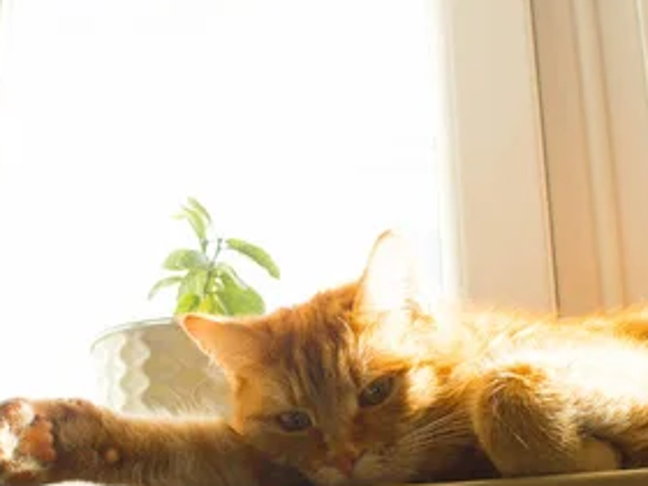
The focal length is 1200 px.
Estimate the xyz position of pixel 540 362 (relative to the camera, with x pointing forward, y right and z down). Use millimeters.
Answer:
(726, 127, 70)

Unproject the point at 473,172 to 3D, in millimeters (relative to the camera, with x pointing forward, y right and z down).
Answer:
(1198, 145, -69)

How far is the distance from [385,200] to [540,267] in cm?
21

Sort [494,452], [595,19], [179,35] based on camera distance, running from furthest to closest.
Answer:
[179,35], [595,19], [494,452]

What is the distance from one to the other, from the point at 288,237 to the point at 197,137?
0.57 feet

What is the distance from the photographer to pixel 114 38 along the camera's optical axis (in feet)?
4.82

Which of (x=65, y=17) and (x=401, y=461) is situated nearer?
(x=401, y=461)

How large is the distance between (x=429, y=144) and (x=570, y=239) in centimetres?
21

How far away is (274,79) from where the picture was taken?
1.39 meters

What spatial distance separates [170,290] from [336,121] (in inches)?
10.5

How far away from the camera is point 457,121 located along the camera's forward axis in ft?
4.02

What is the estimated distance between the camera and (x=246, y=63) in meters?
1.41

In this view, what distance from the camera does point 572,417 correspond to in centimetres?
70

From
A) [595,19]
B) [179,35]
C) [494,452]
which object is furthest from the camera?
[179,35]

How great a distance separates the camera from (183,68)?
1.43m

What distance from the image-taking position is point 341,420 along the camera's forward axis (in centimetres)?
80

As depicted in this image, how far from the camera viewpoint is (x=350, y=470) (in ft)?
2.54

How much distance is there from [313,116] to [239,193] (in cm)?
12

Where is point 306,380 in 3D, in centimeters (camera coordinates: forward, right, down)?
(82, -1, 9)

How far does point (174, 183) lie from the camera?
138 cm

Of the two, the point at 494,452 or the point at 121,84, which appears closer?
the point at 494,452

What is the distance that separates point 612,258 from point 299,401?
0.44 metres

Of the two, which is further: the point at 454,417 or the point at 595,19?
the point at 595,19
